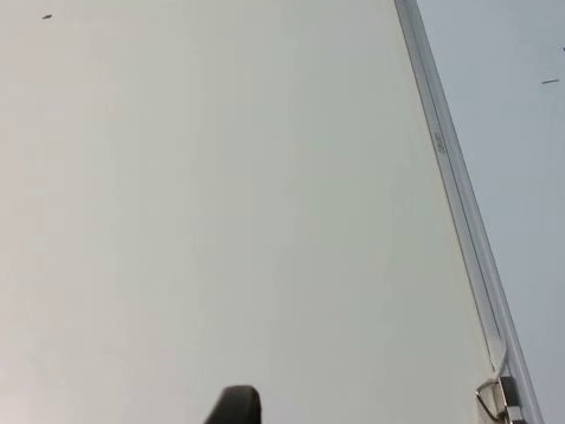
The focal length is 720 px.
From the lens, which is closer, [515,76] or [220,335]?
[220,335]

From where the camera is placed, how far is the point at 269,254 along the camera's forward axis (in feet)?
1.66

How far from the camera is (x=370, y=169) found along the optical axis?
551mm

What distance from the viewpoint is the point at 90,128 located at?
0.61 meters

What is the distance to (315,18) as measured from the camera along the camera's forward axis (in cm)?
69.3

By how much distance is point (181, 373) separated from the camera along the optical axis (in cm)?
44.8

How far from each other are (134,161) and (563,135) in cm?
33.1

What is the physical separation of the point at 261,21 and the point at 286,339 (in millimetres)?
355

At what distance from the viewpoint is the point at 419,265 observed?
0.49 metres

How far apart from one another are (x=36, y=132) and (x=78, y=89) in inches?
2.35

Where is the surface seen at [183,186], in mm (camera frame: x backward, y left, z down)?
(-558, 76, -19)

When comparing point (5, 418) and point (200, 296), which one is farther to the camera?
point (200, 296)

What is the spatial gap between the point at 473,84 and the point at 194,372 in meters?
0.33

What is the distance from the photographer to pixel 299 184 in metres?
0.55

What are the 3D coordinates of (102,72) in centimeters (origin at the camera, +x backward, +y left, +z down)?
(-66.4, 16.2, -12.5)

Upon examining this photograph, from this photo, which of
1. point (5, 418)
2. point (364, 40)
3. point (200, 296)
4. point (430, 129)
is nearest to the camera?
point (5, 418)

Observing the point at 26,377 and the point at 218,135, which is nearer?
the point at 26,377

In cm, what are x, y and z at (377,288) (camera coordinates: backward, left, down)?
(-47.8, -6.3, 5.1)

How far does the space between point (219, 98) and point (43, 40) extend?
0.20 m

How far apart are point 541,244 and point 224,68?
1.048 ft

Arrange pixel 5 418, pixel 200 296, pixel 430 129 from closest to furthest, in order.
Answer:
pixel 5 418 → pixel 200 296 → pixel 430 129

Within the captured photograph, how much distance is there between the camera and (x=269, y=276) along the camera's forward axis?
1.614 feet

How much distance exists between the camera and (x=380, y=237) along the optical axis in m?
0.51
